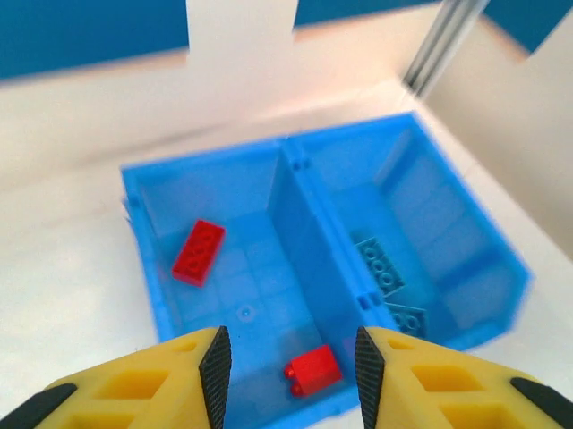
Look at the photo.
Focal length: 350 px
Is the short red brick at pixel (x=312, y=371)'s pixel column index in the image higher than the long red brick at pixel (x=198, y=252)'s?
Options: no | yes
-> yes
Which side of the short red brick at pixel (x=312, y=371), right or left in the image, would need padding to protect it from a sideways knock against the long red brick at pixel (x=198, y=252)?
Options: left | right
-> left
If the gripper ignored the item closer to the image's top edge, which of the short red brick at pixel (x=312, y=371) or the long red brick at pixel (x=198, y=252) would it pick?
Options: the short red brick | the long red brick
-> the short red brick
